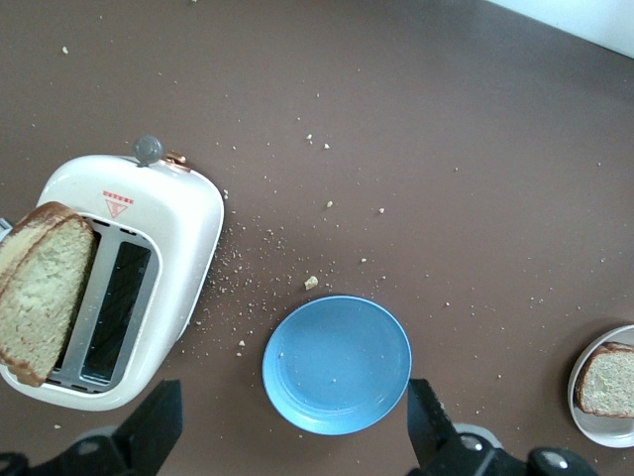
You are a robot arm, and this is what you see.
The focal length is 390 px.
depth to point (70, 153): 441mm
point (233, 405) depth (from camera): 519mm
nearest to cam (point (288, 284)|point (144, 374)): Point (144, 374)
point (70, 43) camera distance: 423mm
